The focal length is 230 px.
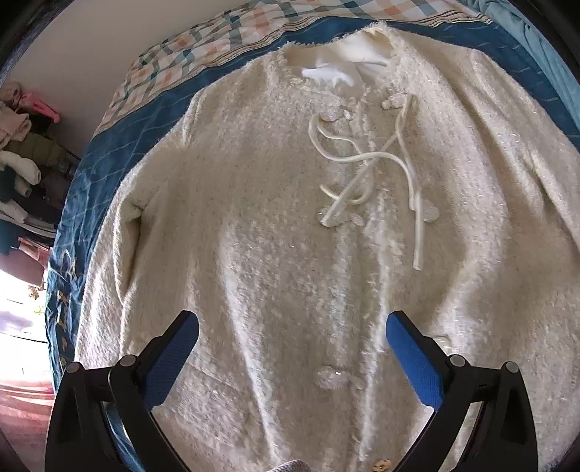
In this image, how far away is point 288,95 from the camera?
213 mm

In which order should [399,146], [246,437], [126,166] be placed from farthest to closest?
[126,166], [399,146], [246,437]

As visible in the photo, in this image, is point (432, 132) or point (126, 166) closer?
point (432, 132)

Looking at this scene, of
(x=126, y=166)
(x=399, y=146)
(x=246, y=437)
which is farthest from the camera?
(x=126, y=166)

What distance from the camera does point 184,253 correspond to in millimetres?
191

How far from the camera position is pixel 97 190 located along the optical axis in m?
0.33

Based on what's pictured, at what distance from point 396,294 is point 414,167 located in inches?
3.72

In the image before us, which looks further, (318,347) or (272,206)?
(272,206)

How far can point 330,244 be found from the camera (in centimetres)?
15.4

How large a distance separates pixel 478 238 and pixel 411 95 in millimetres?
139

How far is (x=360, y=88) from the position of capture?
184 mm

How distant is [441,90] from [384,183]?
0.398ft

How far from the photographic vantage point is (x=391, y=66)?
0.17 meters

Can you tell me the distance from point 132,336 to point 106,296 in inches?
3.60

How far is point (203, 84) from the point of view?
31.5 cm

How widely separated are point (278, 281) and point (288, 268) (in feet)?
0.04

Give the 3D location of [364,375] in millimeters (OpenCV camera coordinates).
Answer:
(46, 85, 116)

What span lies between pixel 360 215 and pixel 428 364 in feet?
0.35

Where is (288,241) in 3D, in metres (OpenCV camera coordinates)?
(-0.001, 0.004, 0.163)

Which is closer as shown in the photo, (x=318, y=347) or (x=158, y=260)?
(x=318, y=347)

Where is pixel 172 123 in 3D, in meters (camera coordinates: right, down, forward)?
(-0.185, -0.180, 0.296)

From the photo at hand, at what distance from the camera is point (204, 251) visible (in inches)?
7.27

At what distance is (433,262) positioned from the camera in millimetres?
125
